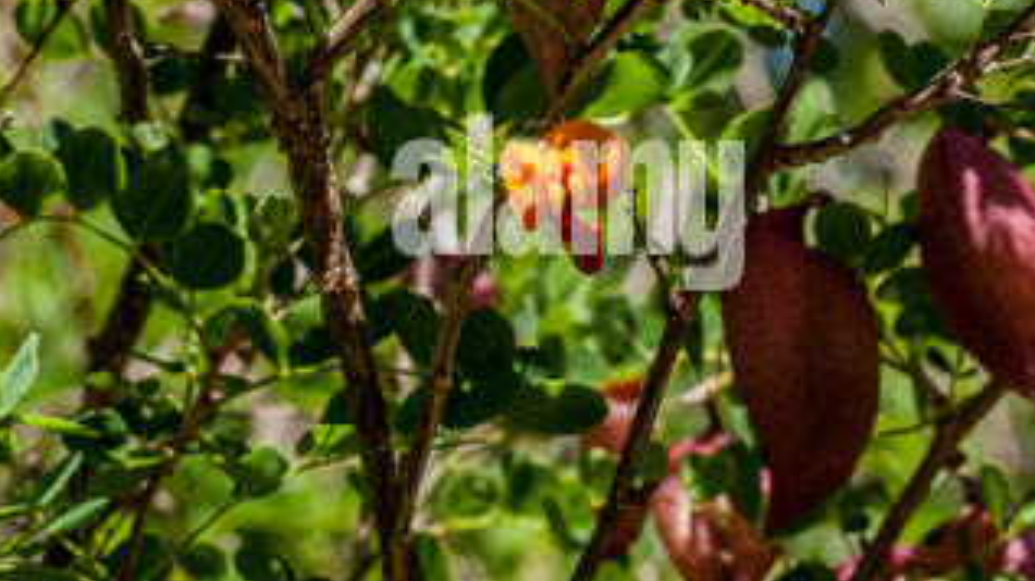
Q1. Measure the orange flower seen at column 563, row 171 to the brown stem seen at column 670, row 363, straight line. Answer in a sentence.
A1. As the crow flies, the orange flower seen at column 563, row 171 to the brown stem seen at column 670, row 363 is 0.037 metres.

